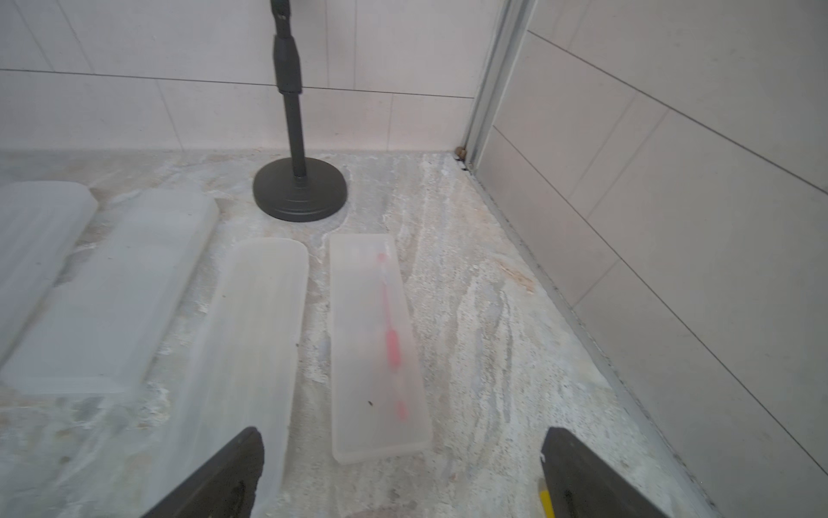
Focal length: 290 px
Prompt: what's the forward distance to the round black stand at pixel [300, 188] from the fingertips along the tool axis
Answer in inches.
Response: 11.9 inches.

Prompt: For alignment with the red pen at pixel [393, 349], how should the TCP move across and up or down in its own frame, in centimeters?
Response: 1.0 centimeters to the left; 8.3 centimeters down.

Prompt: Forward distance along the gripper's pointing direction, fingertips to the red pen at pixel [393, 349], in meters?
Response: 0.137 meters.

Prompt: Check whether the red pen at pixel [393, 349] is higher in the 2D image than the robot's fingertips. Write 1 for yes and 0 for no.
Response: 1.

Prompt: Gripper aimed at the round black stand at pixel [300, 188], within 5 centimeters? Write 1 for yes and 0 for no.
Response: 0

